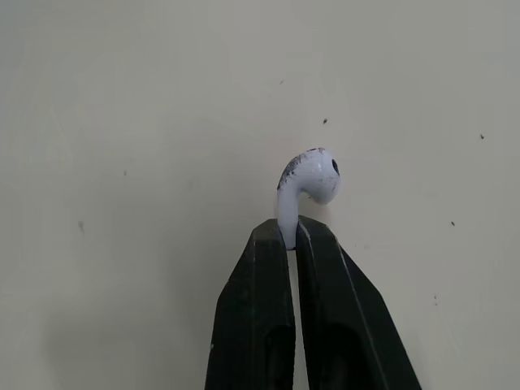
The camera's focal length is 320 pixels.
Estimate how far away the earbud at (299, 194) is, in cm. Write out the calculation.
Real span ≈ 2.4 cm
Edges: (278, 222), (331, 155)
Span in the image = √((331 - 278)² + (222 - 155)²) = 85 px
Distance = focal length · real span / span in the image = 320 · 2.4 / 85 = 9.0 cm
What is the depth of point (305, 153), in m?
0.09
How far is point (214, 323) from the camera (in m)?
0.06
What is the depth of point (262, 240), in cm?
7.9
